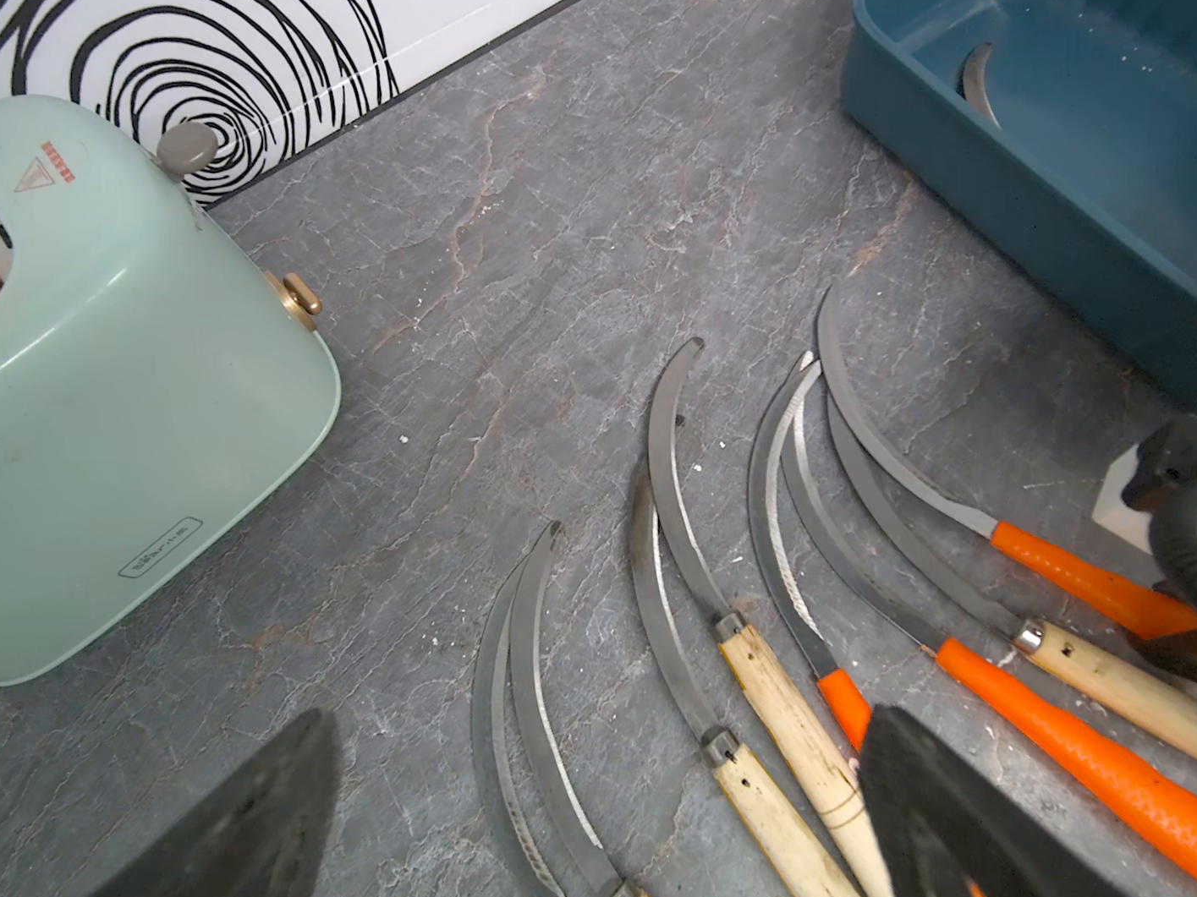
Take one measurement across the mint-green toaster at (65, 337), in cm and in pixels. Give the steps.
Real size ~ 24.2 cm
Endpoints: (65, 102), (65, 657)
Size in the image = 657 - 102 = 555 px
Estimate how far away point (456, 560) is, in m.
0.317
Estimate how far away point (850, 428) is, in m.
0.337
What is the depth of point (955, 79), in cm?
42.9
